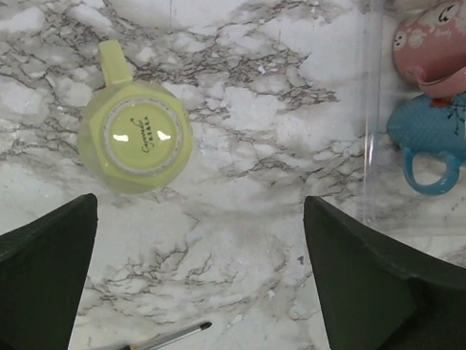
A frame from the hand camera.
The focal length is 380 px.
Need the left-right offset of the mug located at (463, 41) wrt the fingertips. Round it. 22 cm right
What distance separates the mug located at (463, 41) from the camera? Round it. 32 cm
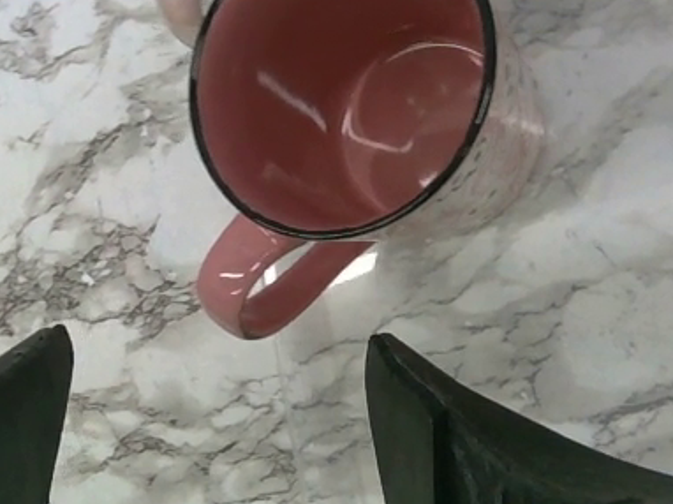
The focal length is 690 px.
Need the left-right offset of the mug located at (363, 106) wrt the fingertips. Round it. 6 cm right
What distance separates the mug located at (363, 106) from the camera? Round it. 29 cm
